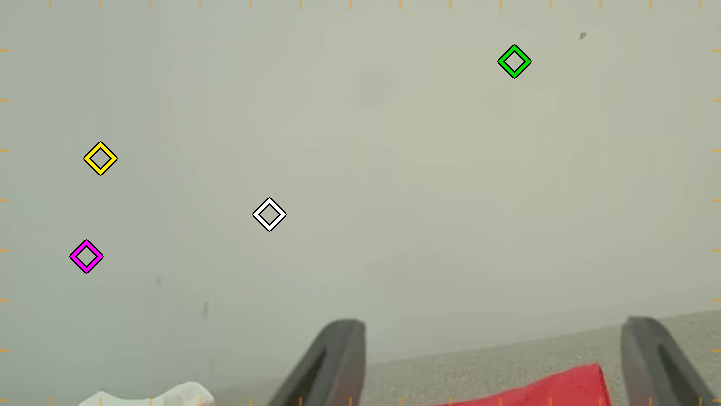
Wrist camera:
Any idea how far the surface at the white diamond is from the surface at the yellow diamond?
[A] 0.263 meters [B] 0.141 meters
B
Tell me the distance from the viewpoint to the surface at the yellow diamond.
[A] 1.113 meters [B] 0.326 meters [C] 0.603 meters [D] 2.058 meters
C
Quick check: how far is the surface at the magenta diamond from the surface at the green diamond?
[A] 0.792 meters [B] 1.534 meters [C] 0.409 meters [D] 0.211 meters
C
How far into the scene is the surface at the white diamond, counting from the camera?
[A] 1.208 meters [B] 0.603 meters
B
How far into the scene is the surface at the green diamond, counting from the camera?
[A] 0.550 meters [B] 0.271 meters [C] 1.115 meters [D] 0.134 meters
A
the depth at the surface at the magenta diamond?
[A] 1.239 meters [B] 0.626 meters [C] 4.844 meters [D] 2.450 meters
B
